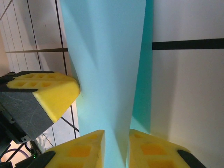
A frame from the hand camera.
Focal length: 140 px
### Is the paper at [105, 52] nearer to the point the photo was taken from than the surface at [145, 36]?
No.

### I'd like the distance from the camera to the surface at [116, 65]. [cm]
Estimated at 9.3 cm.

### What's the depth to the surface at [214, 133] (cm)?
It's about 6.2 cm away.

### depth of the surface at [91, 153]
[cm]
Roughly 6.2 cm from the viewpoint.

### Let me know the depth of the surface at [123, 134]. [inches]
About 4.1 in from the camera.

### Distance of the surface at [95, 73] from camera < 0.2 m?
Yes.

